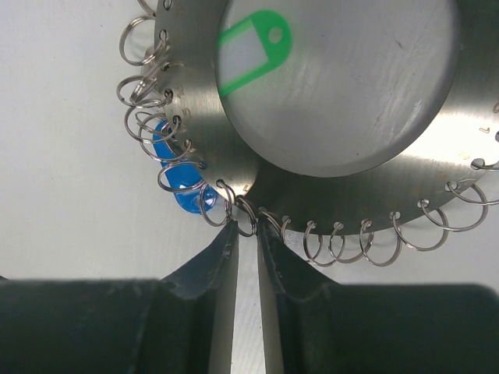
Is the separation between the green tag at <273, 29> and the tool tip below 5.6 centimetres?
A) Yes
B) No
B) No

